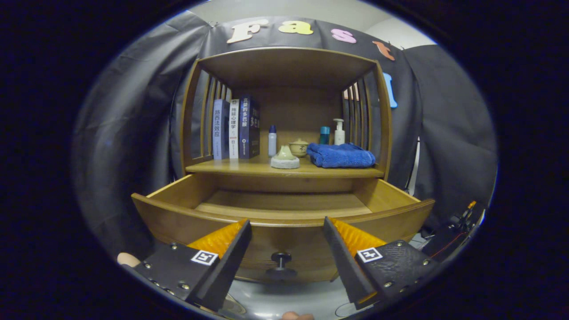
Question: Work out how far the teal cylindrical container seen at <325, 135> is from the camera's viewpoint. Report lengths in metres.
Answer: I'd estimate 0.561 m.

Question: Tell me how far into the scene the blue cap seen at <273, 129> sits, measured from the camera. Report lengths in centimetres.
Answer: Its depth is about 55.3 cm.

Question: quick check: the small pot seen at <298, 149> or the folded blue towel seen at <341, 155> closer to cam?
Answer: the folded blue towel

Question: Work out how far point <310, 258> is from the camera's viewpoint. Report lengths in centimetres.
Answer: I'd estimate 14.8 cm.

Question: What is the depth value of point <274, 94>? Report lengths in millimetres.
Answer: Point <274, 94> sits about 605 mm away.

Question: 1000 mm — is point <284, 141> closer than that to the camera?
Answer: yes

